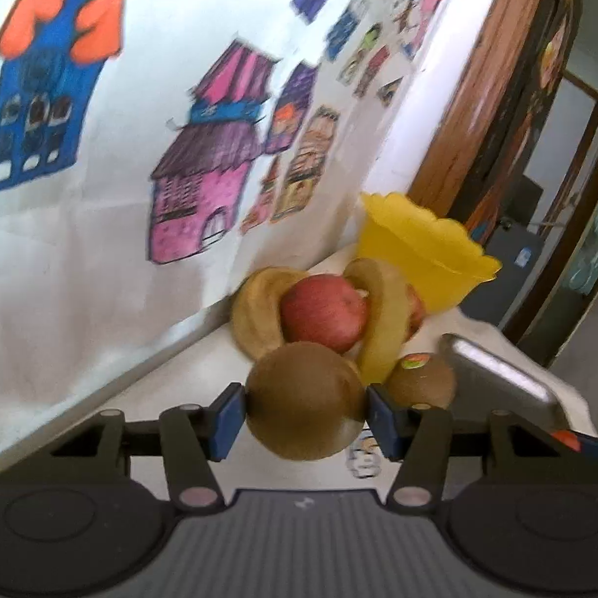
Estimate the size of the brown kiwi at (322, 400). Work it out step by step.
Real size ≈ 4.3 cm
Endpoints: (246, 403), (365, 399)
Apparent size = √((365 - 246)² + (403 - 399)²) = 119 px
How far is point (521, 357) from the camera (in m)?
0.521
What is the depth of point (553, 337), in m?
2.043
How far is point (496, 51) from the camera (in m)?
0.428
